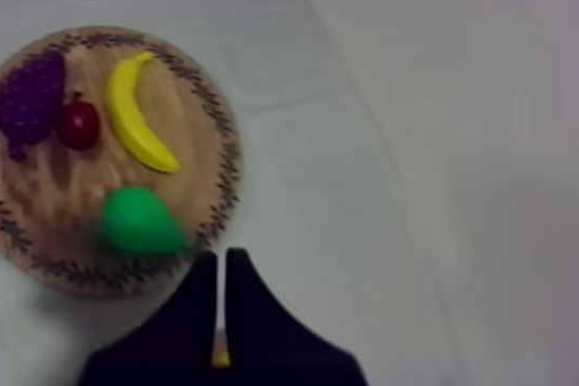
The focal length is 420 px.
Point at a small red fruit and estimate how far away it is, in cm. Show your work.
Location: (78, 123)
Opposite edges: (78, 99), (78, 150)
Apparent size = 150 - 99 = 51 px
True size: about 5.0 cm
Distance from the camera = focal length * true size / apparent size = 420 * 5.0 / 51 = 41.2 cm
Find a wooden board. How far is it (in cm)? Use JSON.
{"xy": [55, 203], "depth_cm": 38.9}
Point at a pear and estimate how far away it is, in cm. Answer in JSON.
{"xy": [137, 221], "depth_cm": 36.1}
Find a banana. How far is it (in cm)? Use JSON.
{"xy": [137, 110], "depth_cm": 41.4}
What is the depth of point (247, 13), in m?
0.548
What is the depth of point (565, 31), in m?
0.354
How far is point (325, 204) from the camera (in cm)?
50.6
